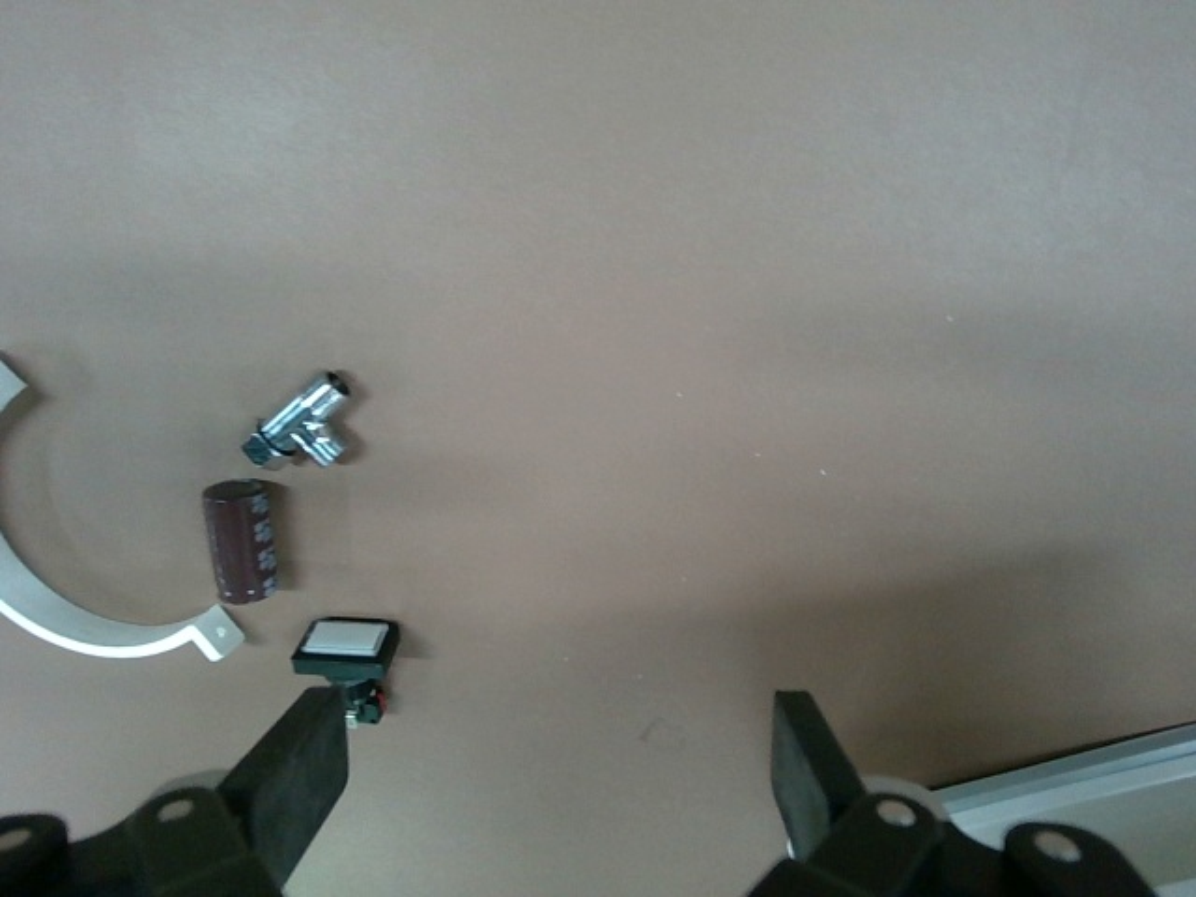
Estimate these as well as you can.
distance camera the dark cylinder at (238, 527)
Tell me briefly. The estimated depth of the dark cylinder at (238, 527) from the camera is 370 mm.
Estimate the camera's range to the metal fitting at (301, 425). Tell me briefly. Seen from the camera, the metal fitting at (301, 425) lies at a depth of 357 mm.
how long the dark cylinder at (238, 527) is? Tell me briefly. From one end to the other, the dark cylinder at (238, 527) is roughly 64 mm.
